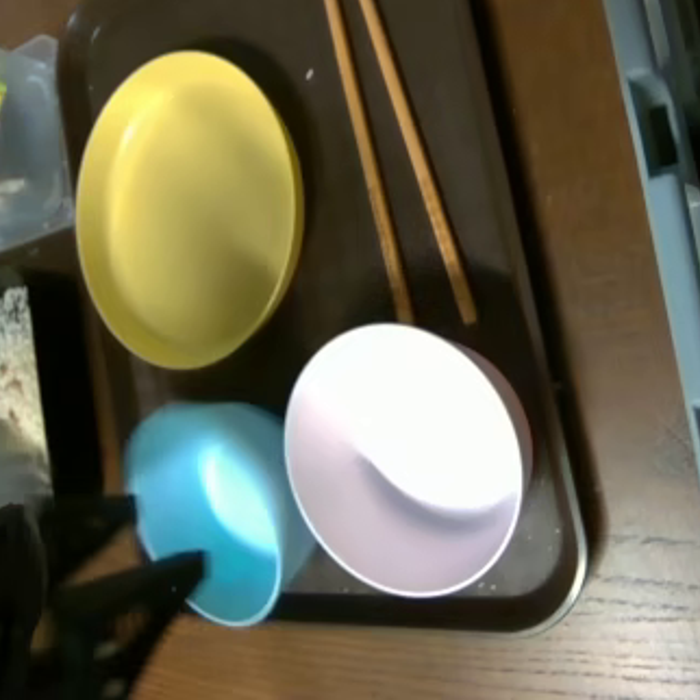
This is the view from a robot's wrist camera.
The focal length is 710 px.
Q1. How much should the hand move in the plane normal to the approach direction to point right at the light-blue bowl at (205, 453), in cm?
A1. It's 9.1 centimeters to the left and 16.9 centimeters down.

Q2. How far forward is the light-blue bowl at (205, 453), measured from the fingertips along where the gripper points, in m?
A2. Still 0.254 meters.

